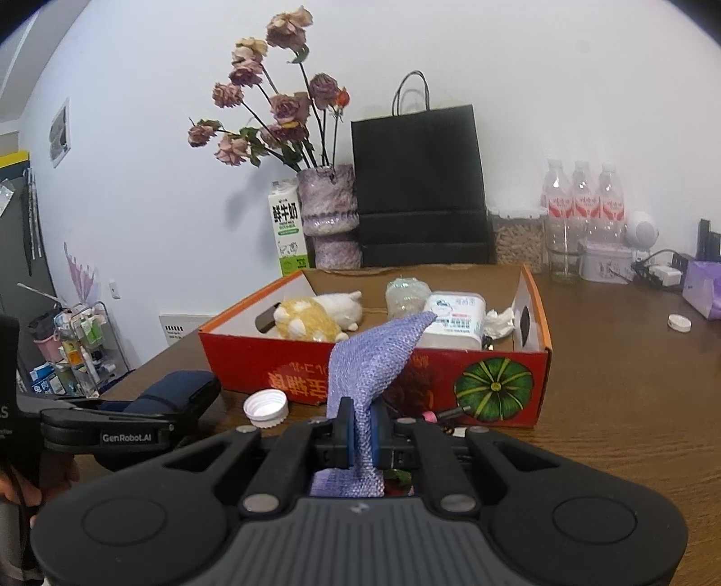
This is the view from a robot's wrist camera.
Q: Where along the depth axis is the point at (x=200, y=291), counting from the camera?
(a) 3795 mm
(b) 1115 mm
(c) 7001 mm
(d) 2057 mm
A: b
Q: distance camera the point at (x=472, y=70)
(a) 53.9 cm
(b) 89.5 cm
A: a
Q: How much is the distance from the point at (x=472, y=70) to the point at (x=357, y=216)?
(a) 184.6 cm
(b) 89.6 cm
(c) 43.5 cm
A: c
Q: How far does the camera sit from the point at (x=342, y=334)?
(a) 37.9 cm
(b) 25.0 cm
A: a
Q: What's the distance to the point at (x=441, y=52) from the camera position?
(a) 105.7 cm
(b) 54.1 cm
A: b
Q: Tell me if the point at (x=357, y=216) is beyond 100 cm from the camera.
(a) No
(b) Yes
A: a
